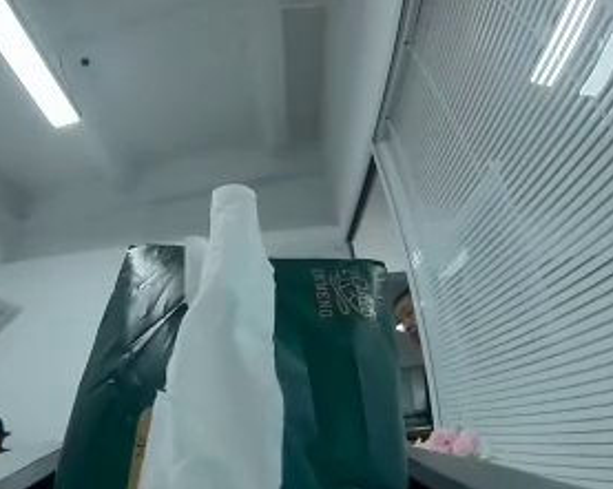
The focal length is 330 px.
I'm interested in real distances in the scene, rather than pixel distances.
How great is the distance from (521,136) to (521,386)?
1.949 ft

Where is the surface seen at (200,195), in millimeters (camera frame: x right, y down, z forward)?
(-920, -444, 2837)

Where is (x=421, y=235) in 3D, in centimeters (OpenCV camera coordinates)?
(45.7, -3.8, 134.5)

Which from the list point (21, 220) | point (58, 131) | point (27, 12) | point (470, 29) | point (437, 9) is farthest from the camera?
point (21, 220)

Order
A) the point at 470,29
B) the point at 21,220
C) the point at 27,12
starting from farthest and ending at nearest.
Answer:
1. the point at 21,220
2. the point at 27,12
3. the point at 470,29

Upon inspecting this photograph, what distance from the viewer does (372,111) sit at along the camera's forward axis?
1.654 m

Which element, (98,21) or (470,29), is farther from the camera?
(98,21)

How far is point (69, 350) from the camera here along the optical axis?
2.024m

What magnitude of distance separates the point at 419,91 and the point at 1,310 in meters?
3.314

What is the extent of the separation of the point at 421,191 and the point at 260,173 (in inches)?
75.73

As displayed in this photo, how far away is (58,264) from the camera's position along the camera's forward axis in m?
2.368

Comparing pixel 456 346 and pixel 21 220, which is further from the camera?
pixel 21 220

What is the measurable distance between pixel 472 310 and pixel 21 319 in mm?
3091

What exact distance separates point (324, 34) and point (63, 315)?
2.960 m

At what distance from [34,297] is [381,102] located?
9.574 feet

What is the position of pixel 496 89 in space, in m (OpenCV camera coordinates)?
(0.498, -0.396, 0.812)

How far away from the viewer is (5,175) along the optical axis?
2.370m

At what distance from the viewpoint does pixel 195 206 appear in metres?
2.775

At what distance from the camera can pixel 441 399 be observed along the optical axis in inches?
45.10

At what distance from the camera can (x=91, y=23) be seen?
1.717 m

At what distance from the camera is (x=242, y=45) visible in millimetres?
2250

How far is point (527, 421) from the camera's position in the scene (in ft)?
2.355
